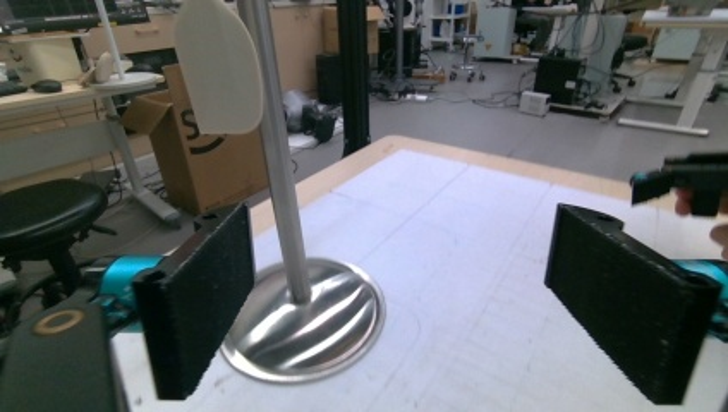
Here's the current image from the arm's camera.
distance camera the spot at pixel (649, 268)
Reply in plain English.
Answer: The spot at pixel (649, 268) appears at a camera distance of 6.5 centimetres.
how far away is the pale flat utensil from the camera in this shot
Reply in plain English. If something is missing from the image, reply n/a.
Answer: In this image, the depth of the pale flat utensil is roughly 19.3 centimetres.
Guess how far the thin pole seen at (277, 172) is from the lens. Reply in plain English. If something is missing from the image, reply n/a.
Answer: The picture puts the thin pole seen at (277, 172) at a depth of 26.7 centimetres.
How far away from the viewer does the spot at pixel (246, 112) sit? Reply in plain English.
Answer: Seen from the camera, the spot at pixel (246, 112) lies at a depth of 20.5 centimetres.
